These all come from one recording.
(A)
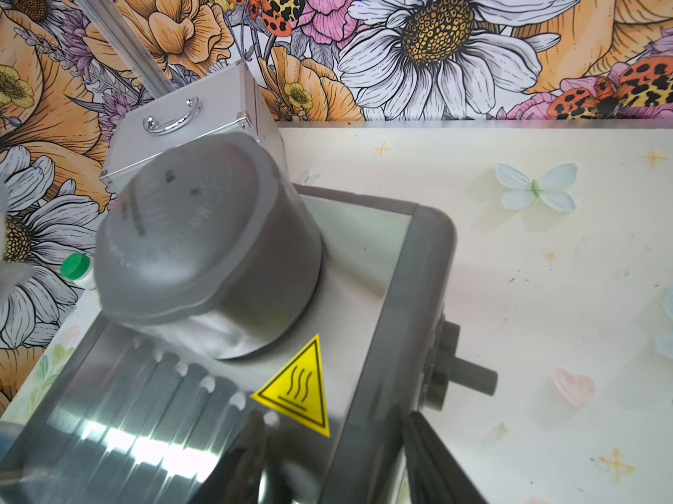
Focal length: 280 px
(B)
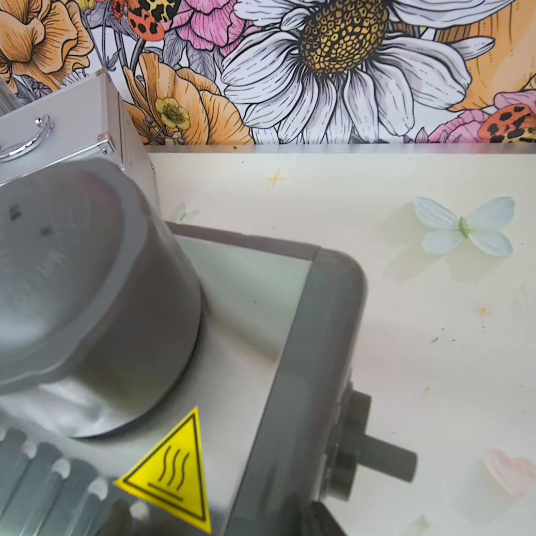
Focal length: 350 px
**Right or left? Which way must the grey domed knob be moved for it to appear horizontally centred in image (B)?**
Right

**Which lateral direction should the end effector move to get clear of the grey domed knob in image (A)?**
Right

